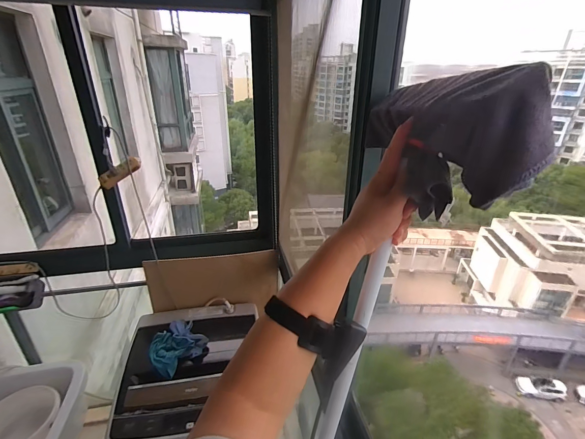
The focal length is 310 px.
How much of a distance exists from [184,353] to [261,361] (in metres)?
0.903

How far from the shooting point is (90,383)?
6.366 ft

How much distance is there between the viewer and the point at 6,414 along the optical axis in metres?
1.087

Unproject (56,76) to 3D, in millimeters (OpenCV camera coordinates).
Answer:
(-1576, -954, 2080)

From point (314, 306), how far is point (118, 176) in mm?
1072

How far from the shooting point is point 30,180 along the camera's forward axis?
1.815 metres

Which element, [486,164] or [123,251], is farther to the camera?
[123,251]

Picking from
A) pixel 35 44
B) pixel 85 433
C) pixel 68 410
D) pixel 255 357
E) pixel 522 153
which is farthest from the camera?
pixel 35 44

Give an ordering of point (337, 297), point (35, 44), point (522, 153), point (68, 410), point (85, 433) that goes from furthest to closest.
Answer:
point (35, 44)
point (85, 433)
point (68, 410)
point (337, 297)
point (522, 153)

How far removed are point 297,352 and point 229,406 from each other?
0.279ft

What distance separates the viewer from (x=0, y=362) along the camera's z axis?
1.169m

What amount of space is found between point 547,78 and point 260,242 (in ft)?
4.104

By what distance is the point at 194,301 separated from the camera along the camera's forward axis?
131.6cm

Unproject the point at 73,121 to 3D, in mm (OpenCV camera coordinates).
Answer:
(-1596, -714, 2267)

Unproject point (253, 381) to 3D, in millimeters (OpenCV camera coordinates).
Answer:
(-40, 168, 323)

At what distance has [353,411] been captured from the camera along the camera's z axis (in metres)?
0.726

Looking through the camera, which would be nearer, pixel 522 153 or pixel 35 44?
pixel 522 153

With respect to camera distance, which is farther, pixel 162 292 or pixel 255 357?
pixel 162 292

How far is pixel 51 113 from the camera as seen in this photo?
213.0 cm

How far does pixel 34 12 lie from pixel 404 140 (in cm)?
257.8

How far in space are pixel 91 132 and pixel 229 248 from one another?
67.9 centimetres

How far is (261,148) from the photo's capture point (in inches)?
52.63

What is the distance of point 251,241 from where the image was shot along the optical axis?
141.1 cm
